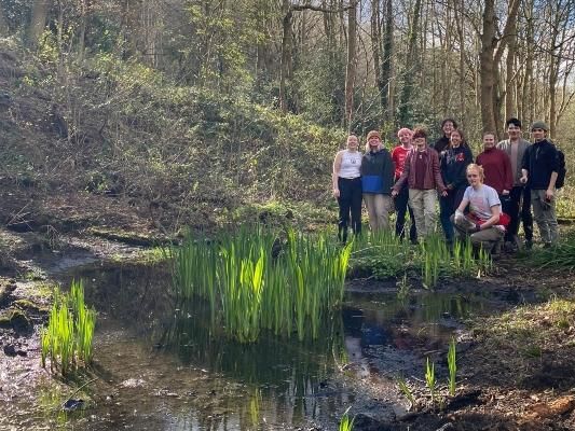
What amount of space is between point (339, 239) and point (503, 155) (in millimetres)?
2362

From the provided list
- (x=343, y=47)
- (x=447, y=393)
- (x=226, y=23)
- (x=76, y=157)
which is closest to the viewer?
(x=447, y=393)

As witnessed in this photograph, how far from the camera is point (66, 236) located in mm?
10089

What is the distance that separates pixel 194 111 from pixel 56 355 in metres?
13.3

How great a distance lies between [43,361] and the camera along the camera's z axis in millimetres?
4850

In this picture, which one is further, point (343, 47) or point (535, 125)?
point (343, 47)

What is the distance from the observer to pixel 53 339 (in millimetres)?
4779

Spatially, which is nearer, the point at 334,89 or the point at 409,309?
the point at 409,309

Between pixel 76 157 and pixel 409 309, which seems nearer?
pixel 409 309

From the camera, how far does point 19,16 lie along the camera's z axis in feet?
72.5

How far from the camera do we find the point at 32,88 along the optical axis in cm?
1530

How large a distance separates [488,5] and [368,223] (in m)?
3.93

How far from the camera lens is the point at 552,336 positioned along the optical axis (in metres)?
5.10

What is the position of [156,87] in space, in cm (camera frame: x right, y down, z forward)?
(-336, -330, 1768)

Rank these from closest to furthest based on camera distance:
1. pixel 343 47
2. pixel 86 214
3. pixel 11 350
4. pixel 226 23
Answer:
1. pixel 11 350
2. pixel 86 214
3. pixel 226 23
4. pixel 343 47

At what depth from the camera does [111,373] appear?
16.0 ft

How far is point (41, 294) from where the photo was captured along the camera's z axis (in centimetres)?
698

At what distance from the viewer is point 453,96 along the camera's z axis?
27.9m

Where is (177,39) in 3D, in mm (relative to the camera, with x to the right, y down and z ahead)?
(-3507, -5644, 21852)

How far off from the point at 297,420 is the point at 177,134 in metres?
12.1

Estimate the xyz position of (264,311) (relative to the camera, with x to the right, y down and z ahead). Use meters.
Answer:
(-0.19, 0.82, 5.77)

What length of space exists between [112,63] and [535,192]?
434 inches

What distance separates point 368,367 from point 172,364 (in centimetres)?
147
